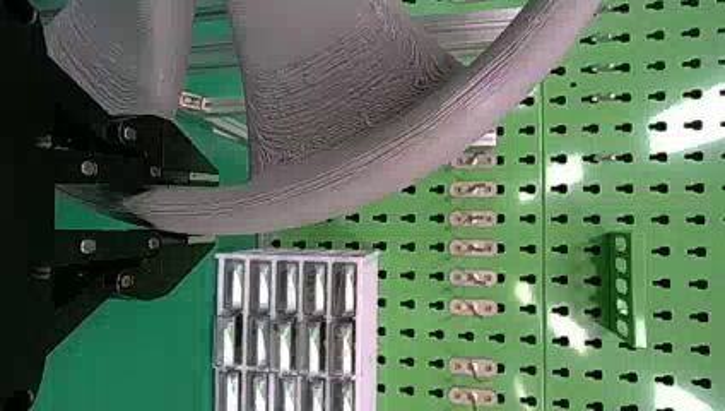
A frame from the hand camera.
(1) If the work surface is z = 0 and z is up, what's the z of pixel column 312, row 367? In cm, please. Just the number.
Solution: 16.6
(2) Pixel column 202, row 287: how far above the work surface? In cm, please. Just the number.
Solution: 17.3
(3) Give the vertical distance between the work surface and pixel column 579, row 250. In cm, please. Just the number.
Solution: 0.0
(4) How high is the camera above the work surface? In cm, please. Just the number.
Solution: 65.0
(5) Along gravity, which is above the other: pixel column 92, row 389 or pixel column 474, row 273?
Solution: pixel column 92, row 389
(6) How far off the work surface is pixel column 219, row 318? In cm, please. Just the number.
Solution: 16.6
